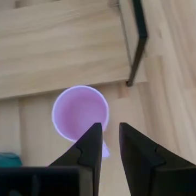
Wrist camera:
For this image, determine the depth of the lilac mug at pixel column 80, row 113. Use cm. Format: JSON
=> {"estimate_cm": 35.5}
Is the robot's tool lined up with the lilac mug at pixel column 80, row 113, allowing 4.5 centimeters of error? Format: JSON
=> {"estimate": false}
